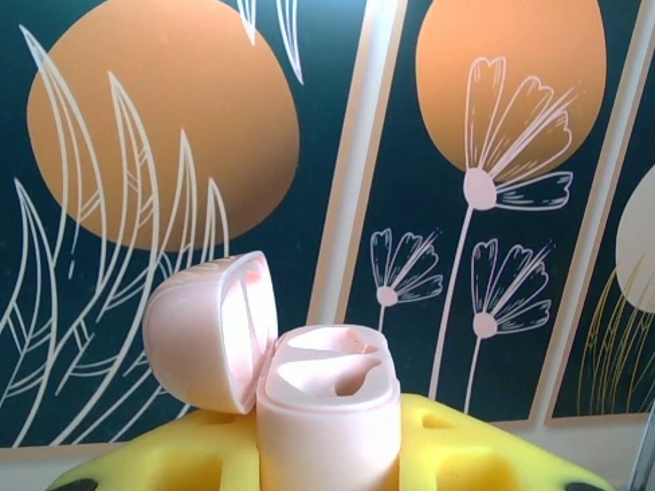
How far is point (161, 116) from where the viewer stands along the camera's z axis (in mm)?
455

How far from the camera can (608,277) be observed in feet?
2.356

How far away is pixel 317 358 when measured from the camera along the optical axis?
8.4cm

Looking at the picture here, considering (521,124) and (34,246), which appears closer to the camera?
(34,246)

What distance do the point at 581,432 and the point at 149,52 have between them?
75.7 cm

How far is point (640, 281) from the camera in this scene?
2.445 feet

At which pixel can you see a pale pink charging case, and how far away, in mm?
(330, 407), 67 mm

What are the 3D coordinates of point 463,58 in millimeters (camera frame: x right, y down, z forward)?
(143, -197, 552)

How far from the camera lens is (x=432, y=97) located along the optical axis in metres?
0.549

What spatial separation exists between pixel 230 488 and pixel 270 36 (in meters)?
0.465

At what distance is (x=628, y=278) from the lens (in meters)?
0.734

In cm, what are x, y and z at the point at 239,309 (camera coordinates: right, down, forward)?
(-1.4, 1.0, 8.4)

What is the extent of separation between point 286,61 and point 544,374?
530 mm

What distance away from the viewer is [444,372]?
2.132ft

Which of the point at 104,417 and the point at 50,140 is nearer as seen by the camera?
the point at 50,140

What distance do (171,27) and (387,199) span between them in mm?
266

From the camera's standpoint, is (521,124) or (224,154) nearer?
(224,154)

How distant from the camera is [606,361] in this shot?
0.759 m
